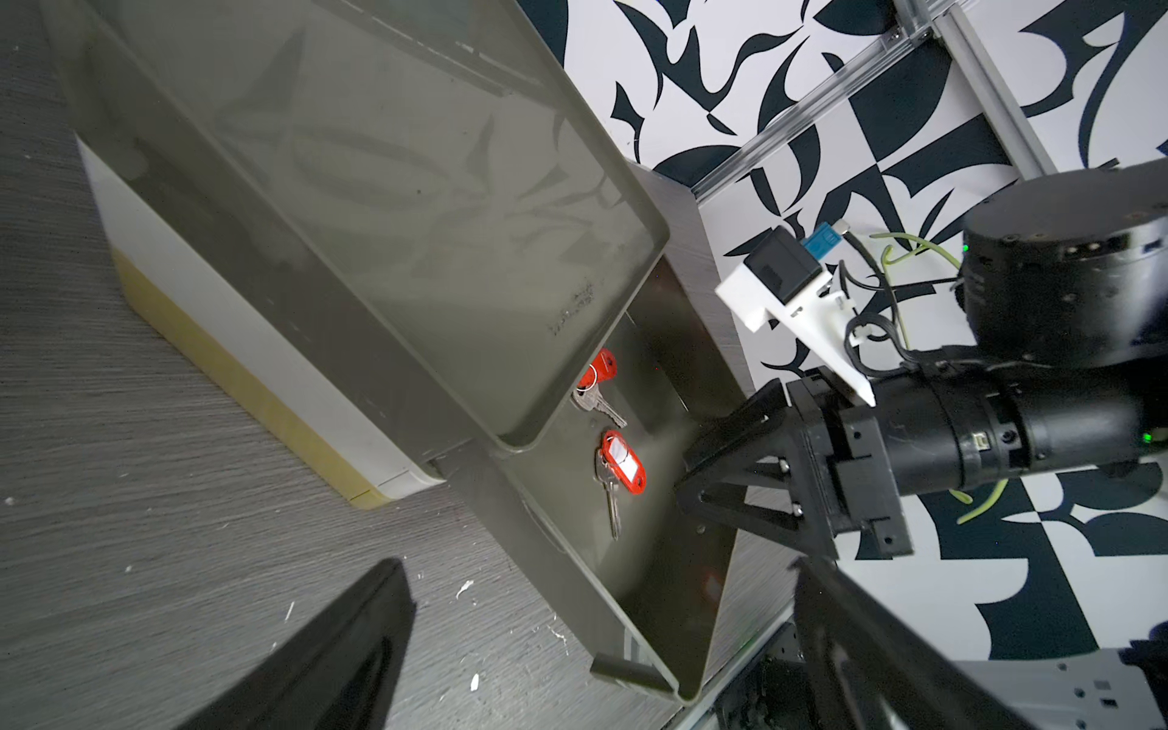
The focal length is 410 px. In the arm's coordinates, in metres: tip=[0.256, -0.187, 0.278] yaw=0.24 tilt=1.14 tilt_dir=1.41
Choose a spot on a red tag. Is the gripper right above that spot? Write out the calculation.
Red tag: pixel (618, 454)
Going straight down, the gripper lands at: (482, 588)
Offset right in the picture ≈ 0.114 m
Offset up in the picture ≈ 0.076 m
Picture right, in the arm's axes = (cos(yaw), sin(yaw)) = (cos(0.24), sin(0.24)) = (0.971, 0.238)
Picture up, in the arm's axes = (-sin(yaw), cos(yaw)) = (-0.238, 0.971)
Move = offset right × picture right + offset up × picture up = 0.114 × (0.971, 0.238) + 0.076 × (-0.238, 0.971) = (0.093, 0.101) m
New position = tip + move = (0.256, -0.187) + (0.093, 0.101) = (0.349, -0.086) m
Distance to move = √(0.093² + 0.101²) = 0.137 m
Lined up (within 0.02 m)? 0.137 ≥ 0.02, so no
